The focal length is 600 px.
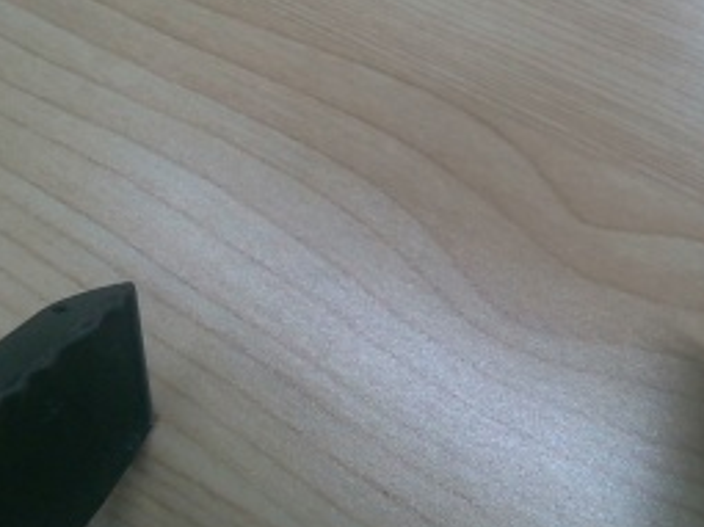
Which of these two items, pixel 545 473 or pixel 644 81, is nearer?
pixel 545 473

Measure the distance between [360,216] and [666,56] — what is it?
7.8 centimetres

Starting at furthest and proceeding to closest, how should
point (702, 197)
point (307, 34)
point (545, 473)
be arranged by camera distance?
point (307, 34) → point (702, 197) → point (545, 473)

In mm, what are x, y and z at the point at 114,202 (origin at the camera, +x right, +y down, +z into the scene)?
(-45, -12, 117)

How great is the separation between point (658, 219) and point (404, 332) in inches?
2.10

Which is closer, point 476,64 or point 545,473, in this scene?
point 545,473

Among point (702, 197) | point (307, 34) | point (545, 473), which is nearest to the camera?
point (545, 473)

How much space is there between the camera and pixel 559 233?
110 millimetres

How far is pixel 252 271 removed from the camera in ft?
0.36

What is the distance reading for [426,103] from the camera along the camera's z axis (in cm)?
12.5

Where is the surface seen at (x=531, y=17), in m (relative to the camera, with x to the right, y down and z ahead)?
(0.041, -0.056, 0.135)

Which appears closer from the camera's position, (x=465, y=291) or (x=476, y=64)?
(x=465, y=291)

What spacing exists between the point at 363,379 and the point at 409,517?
0.02 meters

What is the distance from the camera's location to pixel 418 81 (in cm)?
12.8

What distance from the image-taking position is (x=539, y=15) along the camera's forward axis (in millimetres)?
135

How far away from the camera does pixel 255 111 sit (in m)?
0.13

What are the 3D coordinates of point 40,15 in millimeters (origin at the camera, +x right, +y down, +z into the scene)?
(-72, -57, 142)

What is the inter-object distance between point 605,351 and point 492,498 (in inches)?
1.23

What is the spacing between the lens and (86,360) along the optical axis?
7.2 centimetres

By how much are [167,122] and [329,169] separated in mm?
36

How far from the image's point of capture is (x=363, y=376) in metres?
0.10

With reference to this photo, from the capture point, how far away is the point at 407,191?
0.12 m

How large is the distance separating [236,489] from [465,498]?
0.04 m
